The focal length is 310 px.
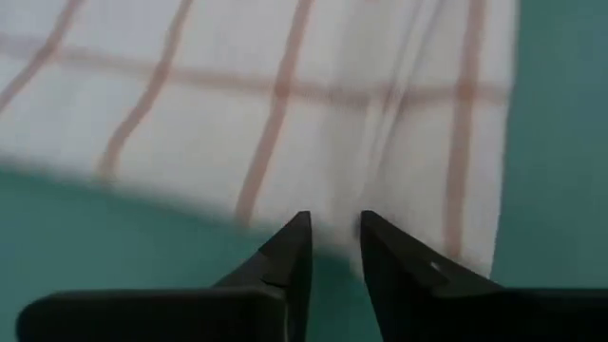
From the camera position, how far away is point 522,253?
113mm

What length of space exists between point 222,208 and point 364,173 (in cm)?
5.8

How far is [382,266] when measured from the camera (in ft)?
0.267

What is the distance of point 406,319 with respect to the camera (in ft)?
0.223

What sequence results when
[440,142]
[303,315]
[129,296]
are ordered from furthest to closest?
1. [440,142]
2. [303,315]
3. [129,296]

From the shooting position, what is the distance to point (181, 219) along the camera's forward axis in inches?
4.96

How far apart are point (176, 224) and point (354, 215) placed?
73 mm

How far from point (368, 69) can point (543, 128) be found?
0.075 meters

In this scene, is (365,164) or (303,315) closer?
(303,315)

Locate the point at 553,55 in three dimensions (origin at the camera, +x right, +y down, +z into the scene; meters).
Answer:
(0.105, -0.050, 0.130)

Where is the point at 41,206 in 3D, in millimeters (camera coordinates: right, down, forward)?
(-116, 14, 133)

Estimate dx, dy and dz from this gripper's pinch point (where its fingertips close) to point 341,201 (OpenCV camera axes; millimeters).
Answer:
(4, -8, 11)

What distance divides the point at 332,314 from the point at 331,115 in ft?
0.251

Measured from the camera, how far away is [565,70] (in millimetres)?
128

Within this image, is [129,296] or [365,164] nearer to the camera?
[129,296]

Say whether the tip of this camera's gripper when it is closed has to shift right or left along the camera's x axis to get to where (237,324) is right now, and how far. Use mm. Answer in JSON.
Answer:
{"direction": "left", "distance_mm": 18}

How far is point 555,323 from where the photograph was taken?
0.118 ft

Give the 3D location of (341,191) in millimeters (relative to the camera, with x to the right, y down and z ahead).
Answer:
(14, 7, 121)

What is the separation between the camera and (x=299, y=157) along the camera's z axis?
0.409ft

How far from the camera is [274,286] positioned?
59mm

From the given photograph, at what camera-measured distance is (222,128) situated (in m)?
0.130

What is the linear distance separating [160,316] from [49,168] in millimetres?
139

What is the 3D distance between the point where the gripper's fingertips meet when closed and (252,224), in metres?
0.034

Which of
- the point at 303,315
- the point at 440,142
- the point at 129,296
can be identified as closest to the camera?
the point at 129,296

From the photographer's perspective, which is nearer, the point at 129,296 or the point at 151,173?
the point at 129,296

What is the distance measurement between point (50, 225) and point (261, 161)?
0.095 metres
